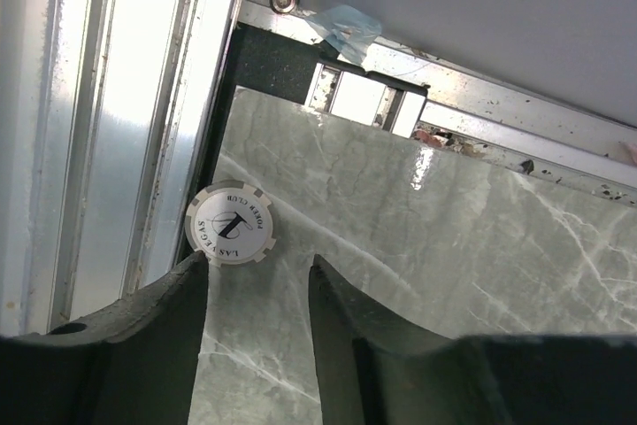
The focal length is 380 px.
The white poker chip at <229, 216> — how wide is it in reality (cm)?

3.8

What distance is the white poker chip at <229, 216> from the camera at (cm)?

16.6

